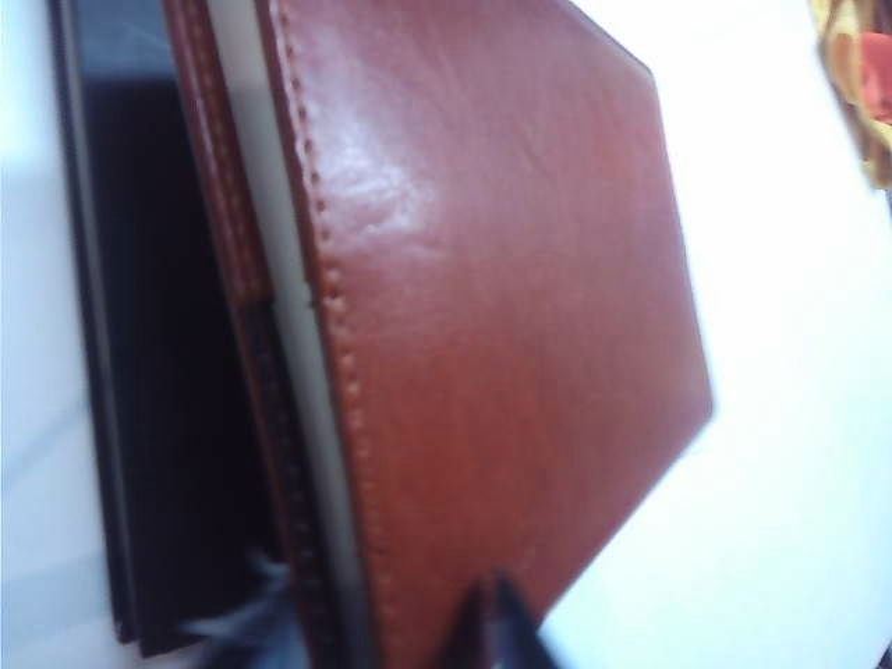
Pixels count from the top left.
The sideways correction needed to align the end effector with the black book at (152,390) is 6.2 cm to the left.
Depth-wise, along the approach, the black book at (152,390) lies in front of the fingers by 5.8 cm.
